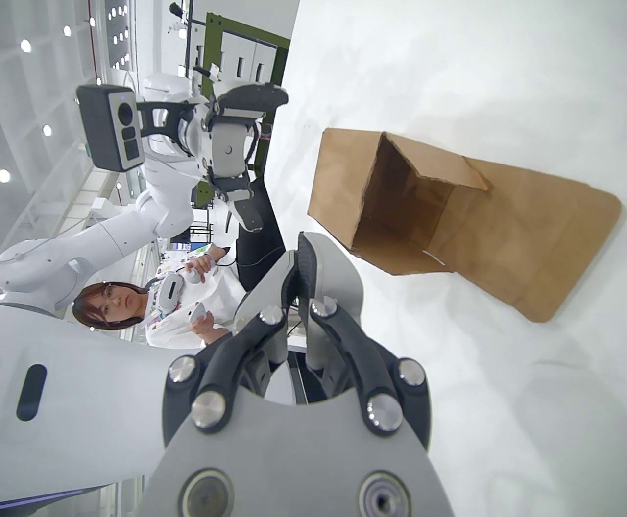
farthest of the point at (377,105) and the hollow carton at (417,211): the point at (377,105)
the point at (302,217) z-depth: 45 centimeters
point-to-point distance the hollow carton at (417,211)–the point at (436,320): 10 centimeters
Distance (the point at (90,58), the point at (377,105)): 733 centimeters
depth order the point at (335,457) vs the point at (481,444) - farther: the point at (481,444)
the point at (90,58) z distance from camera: 441 centimeters
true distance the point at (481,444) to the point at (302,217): 39 centimeters
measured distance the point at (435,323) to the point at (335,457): 18 centimeters
